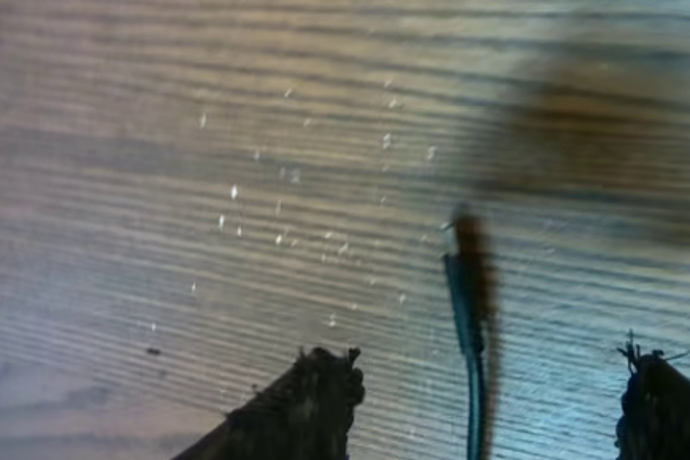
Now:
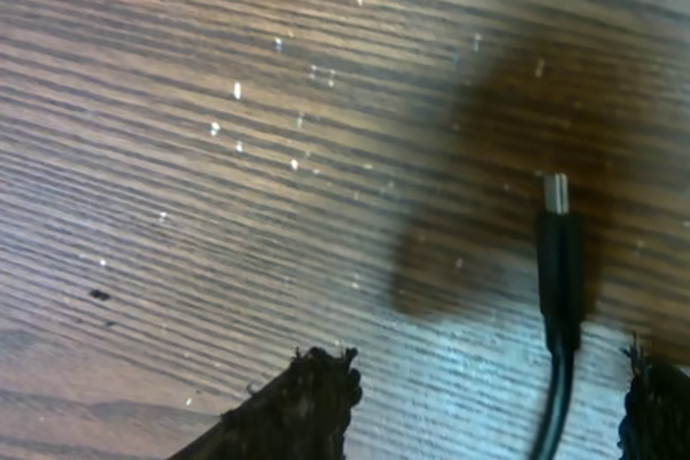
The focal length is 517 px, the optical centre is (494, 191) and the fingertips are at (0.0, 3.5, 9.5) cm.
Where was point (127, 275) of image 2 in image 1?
[171, 334]
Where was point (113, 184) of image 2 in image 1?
[156, 269]
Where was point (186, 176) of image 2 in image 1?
[206, 257]
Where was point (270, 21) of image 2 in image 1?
[249, 143]
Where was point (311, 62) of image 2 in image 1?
[280, 167]
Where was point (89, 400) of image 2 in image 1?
[155, 436]
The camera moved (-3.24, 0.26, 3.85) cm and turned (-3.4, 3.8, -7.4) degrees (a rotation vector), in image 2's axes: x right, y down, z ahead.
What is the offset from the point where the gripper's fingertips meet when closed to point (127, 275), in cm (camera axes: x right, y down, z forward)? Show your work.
Match in image 1: (171, 334)
Lens distortion: small, but there's too little parallax to triangulate reliably
Estimated depth: about 12.9 cm
Right of the camera = (x - centre x) * depth / focal length = (127 - 494) * 12.9 / 517 = -9.2 cm
Down from the camera = (y - centre y) * depth / focal length = (275 - 191) * 12.9 / 517 = 2.1 cm
Offset = (right, down, depth) - fingertips = (-9.2, 2.1, 12.9) - (0.0, 3.5, 9.5) = (-9.2, -1.4, 3.4) cm
Between the fingers? no
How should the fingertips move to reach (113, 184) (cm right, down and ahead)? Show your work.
Match in image 1: (156, 269)
Lens distortion: small, but there's too little parallax to triangulate reliably
Estimated depth: about 12.4 cm
Right of the camera: about -9.3 cm
Down from the camera: about -0.2 cm
Offset = (right, down, depth) - fingertips = (-9.3, -0.2, 12.4) - (0.0, 3.5, 9.5) = (-9.3, -3.7, 2.9) cm
Between the fingers? no
